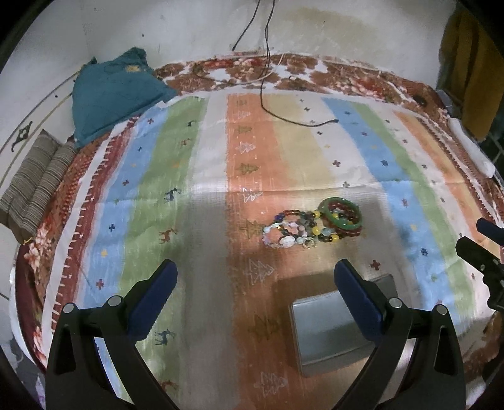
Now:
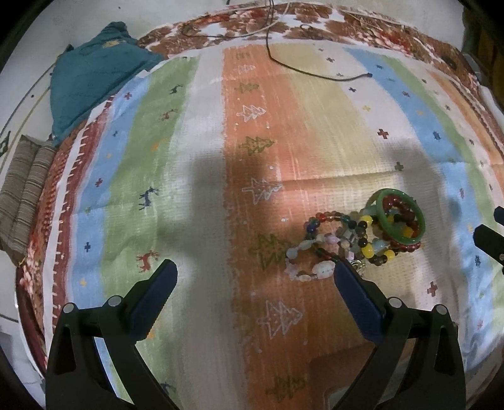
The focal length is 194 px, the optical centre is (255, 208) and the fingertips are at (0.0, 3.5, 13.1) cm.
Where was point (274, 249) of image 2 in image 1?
[255, 228]
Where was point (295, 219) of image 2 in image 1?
[269, 212]
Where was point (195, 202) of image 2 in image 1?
[205, 200]
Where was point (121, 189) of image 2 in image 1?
[148, 189]
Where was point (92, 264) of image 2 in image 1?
[116, 239]
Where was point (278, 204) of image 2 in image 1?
[259, 203]
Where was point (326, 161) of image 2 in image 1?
[292, 180]
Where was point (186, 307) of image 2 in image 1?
[194, 263]
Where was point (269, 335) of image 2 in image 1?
[251, 282]
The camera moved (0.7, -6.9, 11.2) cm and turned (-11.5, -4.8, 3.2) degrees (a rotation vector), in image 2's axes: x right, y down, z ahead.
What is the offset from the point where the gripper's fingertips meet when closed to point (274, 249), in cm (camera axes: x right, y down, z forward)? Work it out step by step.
In image 1: (255, 228)
Lens distortion: small
Corrected for the turn = (255, 228) rotated by (11.5, 4.8, -3.2) degrees = (271, 188)
Shift in y = 188 - 249 = -61 px
Pixels from centre = 188 - 208 = -20 px
Depth = (focal length · move down - pixels from centre · move ahead) / shift = (194 · (-6.9) - (-20) · 11.2) / (-61) = (-1338.6 - (-224)) / (-61) = -1114.6 / (-61) = 18.3 cm
Right of the camera = (x - centre x) · depth / focal length = (274 - 255) · 18.3 / 194 = 1.8 cm
Down from the camera = (y - centre y) · depth / focal length = (249 - 208) · 18.3 / 194 = 3.9 cm
From the fingertips = (right, down, depth) - fingertips = (1.8, 3.9, 18.3) - (0.0, 3.5, 13.1) = (1.8, 0.4, 5.2) cm
Between the fingers? no
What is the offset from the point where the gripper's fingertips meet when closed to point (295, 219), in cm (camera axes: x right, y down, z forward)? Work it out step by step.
In image 1: (269, 212)
Lens distortion: small
Corrected for the turn = (269, 212) rotated by (11.5, 4.8, -3.2) degrees = (285, 171)
Shift in y = 171 - 219 = -48 px
Pixels from centre = 171 - 208 = -37 px
Depth = (focal length · move down - pixels from centre · move ahead) / shift = (194 · (-6.9) - (-37) · 11.2) / (-48) = (-1338.6 - (-414.4)) / (-48) = -924.2 / (-48) = 19.3 cm
Right of the camera = (x - centre x) · depth / focal length = (295 - 255) · 19.3 / 194 = 4.0 cm
Down from the camera = (y - centre y) · depth / focal length = (219 - 208) · 19.3 / 194 = 1.1 cm
From the fingertips = (right, down, depth) - fingertips = (4.0, 1.1, 19.3) - (0.0, 3.5, 13.1) = (4.0, -2.4, 6.2) cm
Between the fingers? no
